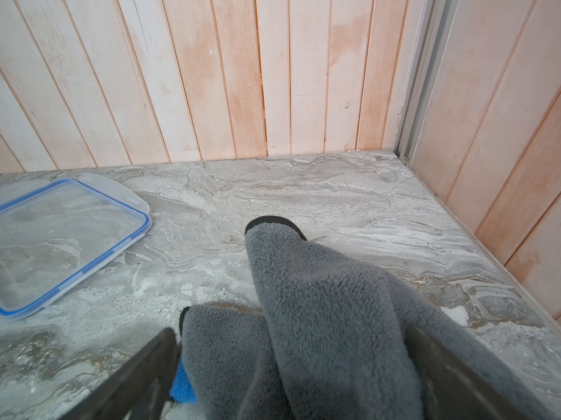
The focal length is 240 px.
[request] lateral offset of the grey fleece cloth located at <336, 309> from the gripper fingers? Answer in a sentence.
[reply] It comes to 14 millimeters to the right.
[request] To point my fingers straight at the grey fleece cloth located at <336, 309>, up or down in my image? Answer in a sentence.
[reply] It's up.
